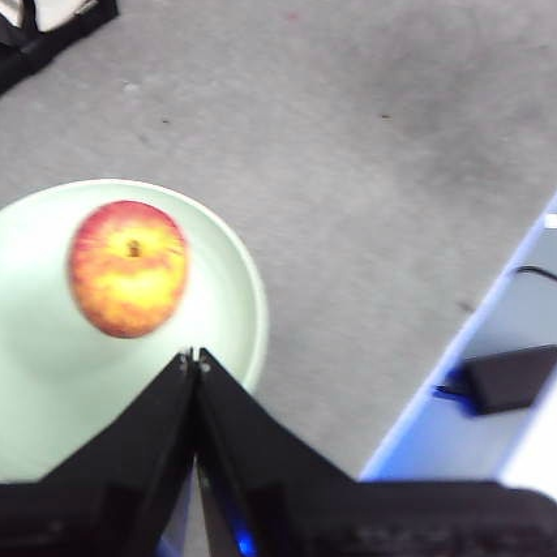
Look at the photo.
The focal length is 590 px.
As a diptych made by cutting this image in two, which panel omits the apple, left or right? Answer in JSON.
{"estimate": "right"}
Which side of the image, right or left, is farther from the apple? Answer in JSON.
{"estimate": "right"}
